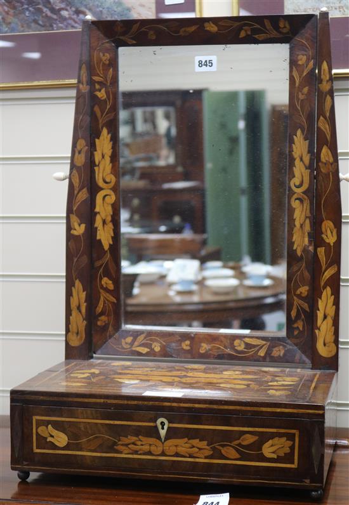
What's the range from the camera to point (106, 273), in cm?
About 151.7 cm.

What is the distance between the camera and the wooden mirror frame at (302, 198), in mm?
About 1458 mm.

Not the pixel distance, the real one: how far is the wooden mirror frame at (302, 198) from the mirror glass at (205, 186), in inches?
About 5.5 in.

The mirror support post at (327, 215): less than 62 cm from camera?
No.

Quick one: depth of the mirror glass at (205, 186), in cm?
About 150.3 cm.

